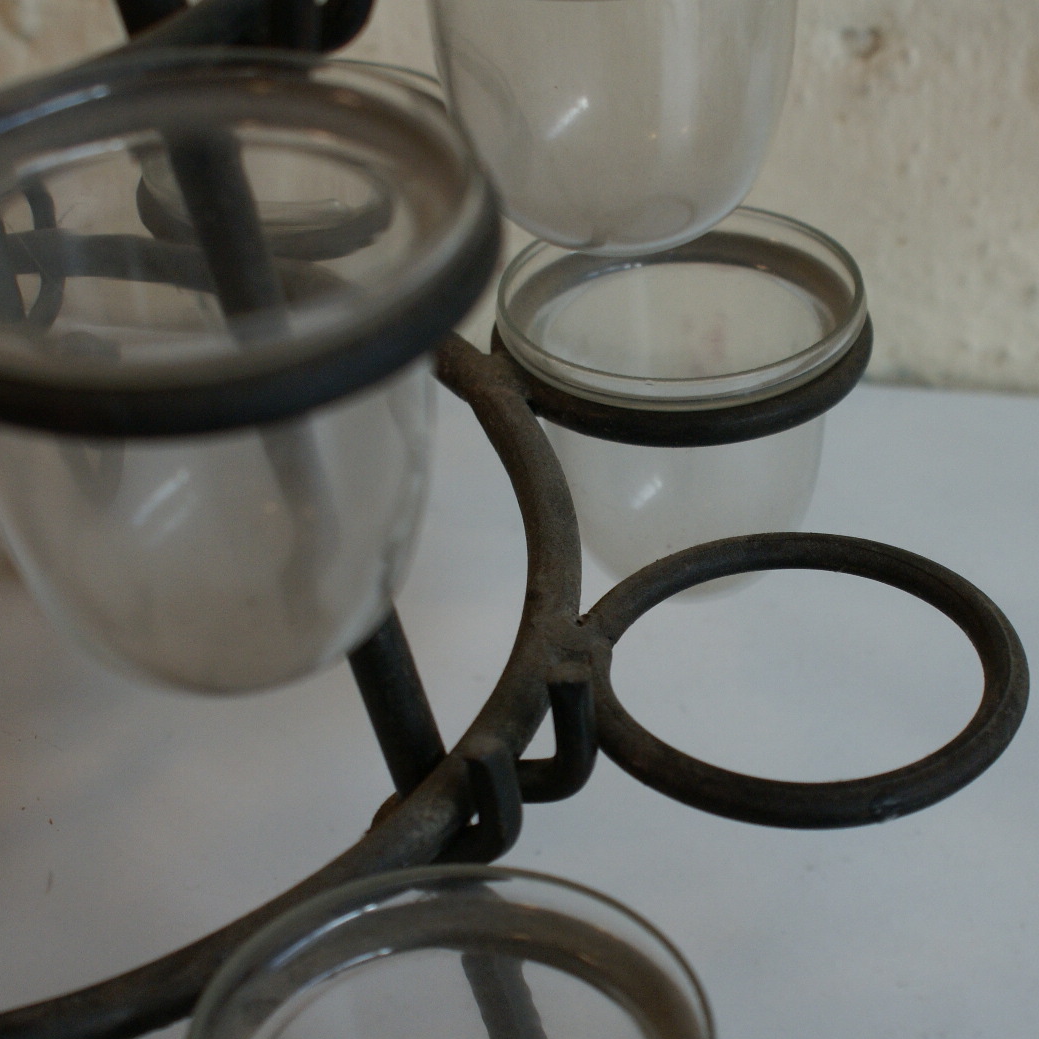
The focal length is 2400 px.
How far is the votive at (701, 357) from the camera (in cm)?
45.7
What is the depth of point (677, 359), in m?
0.424
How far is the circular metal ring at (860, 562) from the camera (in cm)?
37.2
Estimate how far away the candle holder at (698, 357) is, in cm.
45.7
